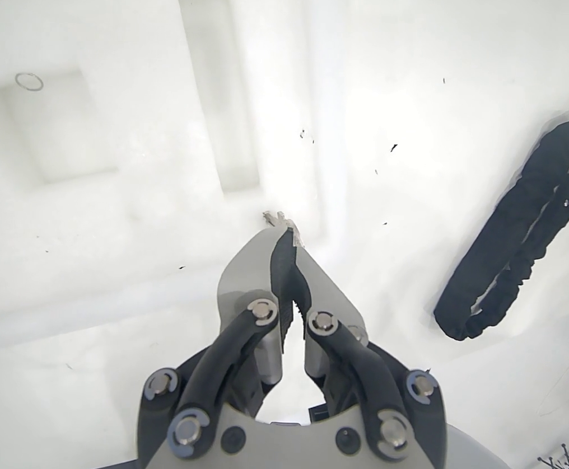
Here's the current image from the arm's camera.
Let me know the depth of pixel 84,77.
Answer:
around 13.9 centimetres
Q: distance between pixel 551,460 and pixel 338,190?
Answer:
around 579.3 centimetres
How far away does pixel 338,190 sit from the point where this was shot?
Answer:
around 20.2 centimetres
